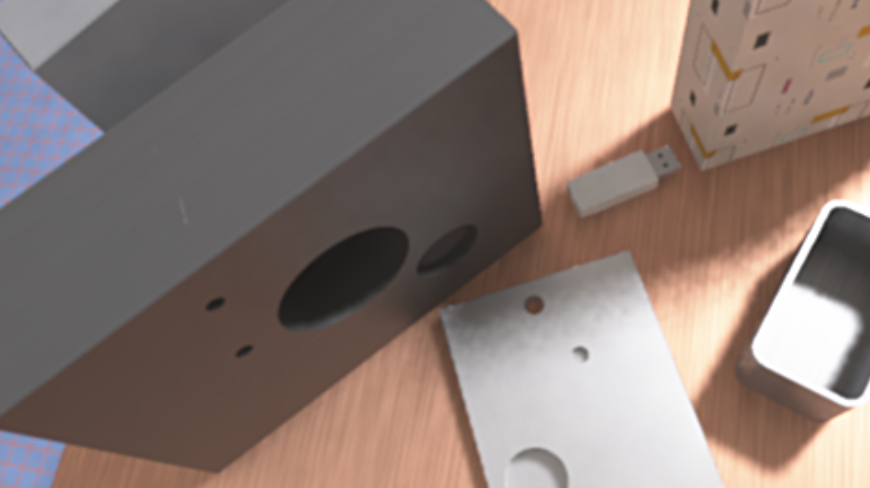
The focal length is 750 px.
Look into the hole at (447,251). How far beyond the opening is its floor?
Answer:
0.6 cm
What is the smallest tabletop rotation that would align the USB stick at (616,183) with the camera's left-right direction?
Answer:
20 degrees
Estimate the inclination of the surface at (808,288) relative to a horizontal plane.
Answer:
0 degrees
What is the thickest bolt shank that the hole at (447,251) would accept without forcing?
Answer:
3.0 cm
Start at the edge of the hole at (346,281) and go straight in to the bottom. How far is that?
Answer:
2.6 cm
